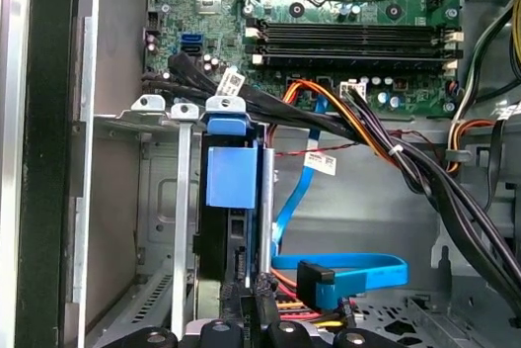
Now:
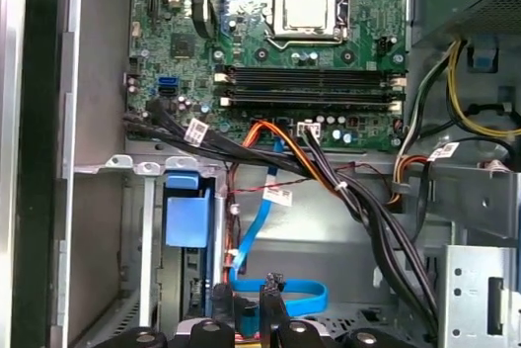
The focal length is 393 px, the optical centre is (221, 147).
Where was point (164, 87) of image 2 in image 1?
[187, 45]
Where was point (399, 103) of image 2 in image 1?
[455, 60]
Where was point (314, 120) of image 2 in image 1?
[358, 80]
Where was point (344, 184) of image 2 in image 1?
[400, 148]
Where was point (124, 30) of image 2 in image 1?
out of view
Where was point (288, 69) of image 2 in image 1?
[327, 25]
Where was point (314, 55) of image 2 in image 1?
[356, 10]
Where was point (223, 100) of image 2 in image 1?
[255, 57]
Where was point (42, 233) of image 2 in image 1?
[56, 187]
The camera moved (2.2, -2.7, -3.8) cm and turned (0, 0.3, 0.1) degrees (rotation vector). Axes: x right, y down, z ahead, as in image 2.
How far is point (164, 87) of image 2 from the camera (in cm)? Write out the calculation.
In image 1: (187, 45)
Lens distortion: small
Without the rotation = (187, 45) rotated by (0, -0.3, -0.1) degrees = (185, 45)
Shift in y = 45 - 87 = -42 px
Pixels from centre = 45 - 147 = -102 px
Depth = (focal length × move down - pixels from centre × move ahead) / shift = (393 × (-2.7) - (-102) × (-3.8)) / (-42) = (-1061.1 - 387.6) / (-42) = -1448.7 / (-42) = 34.5 cm
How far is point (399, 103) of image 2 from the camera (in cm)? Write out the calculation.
In image 1: (455, 60)
Lens distortion: small
Without the rotation = (455, 60) rotated by (0, -0.3, -0.1) degrees = (452, 60)
Shift in x = 452 - 399 = 53 px
Pixels from centre = 452 - 221 = 231 px
Depth = (focal length × move right - pixels from centre × move ahead) / shift = (393 × 2.2 - 231 × (-3.8)) / 53 = (864.6 - (-877.8)) / 53 = 1742.4 / 53 = 32.9 cm
